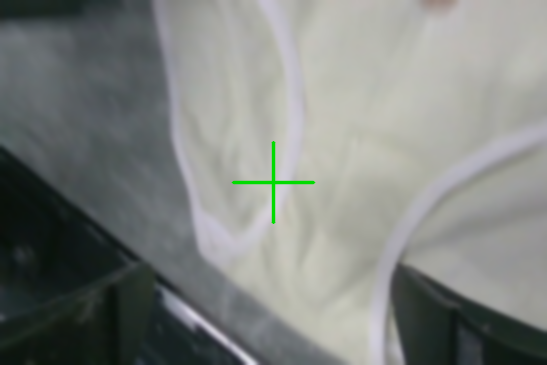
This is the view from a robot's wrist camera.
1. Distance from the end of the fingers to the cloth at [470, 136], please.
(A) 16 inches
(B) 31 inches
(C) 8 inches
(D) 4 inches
(D)
